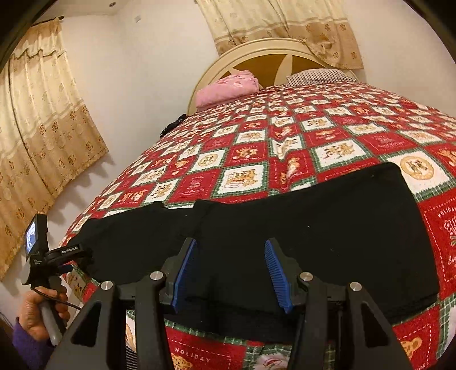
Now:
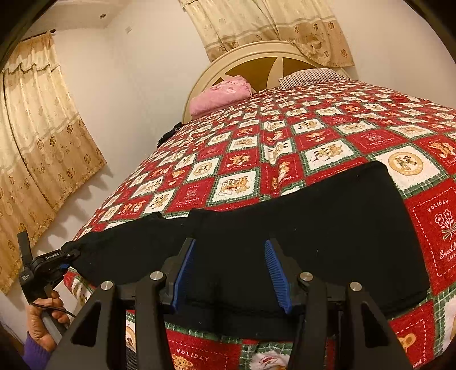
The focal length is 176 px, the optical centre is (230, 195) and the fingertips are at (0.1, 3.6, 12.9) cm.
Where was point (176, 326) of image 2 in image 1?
[176, 324]
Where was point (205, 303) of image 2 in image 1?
[206, 302]
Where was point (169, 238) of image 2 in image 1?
[171, 230]
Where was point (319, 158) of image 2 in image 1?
[330, 156]
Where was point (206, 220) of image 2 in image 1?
[211, 212]
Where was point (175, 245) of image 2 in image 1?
[178, 238]
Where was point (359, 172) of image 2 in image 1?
[374, 171]
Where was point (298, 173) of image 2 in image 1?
[308, 169]
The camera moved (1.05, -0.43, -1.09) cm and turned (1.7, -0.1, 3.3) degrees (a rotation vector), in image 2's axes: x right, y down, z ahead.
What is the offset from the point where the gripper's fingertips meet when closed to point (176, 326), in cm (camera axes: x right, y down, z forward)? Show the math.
In image 1: (176, 324)
Lens distortion: too large to triangulate
Estimated depth: about 13.7 cm
Right of the camera: about -5.4 cm
Down from the camera: about 13.4 cm
Offset = (right, down, depth) - fingertips = (-5.4, 13.4, 13.7) - (0.1, 3.6, 12.9) = (-5.5, 9.8, 0.8) cm
Would the fingertips close on that exact spot? no
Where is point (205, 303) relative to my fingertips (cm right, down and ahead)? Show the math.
In image 1: (206, 302)
Lens distortion: too large to triangulate
Estimated depth: about 13.9 cm
Right of the camera: about -2.2 cm
Down from the camera: about 9.9 cm
Offset = (right, down, depth) - fingertips = (-2.2, 9.9, 13.9) - (0.1, 3.6, 12.9) = (-2.3, 6.3, 1.0) cm
Would the fingertips close on that exact spot? no
